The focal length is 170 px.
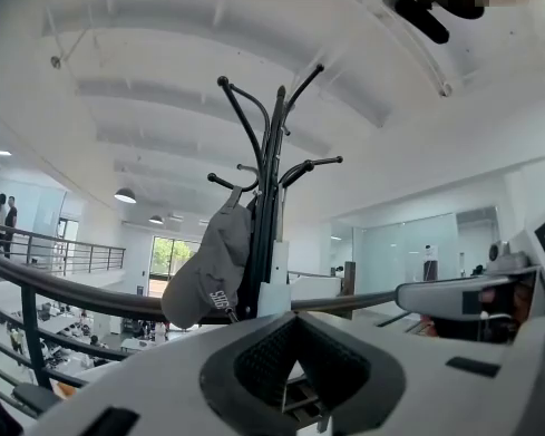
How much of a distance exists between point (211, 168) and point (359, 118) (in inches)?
145.39

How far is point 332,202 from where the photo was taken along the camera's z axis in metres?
3.18

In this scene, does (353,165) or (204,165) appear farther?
(204,165)

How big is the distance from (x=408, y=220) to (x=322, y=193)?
7.200 feet

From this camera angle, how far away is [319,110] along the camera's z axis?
261.8 centimetres

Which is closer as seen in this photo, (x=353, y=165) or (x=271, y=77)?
(x=271, y=77)

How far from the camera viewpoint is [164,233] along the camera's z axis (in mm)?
5486

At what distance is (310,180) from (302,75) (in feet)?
8.25

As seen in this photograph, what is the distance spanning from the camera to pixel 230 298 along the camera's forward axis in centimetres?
27.1

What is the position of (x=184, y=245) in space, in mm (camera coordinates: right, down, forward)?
(-3122, 951, 5667)

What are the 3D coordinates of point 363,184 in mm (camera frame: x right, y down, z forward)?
(1513, -579, 2543)

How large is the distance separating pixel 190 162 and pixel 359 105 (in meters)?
4.01

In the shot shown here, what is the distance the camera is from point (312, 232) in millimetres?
3850

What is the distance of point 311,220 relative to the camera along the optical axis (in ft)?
12.33

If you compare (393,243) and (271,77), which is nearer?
(271,77)

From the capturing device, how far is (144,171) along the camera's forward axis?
4.29 metres

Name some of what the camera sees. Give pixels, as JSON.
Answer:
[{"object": "dark railing", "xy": [62, 296]}]

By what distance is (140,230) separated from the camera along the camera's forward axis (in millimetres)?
5170
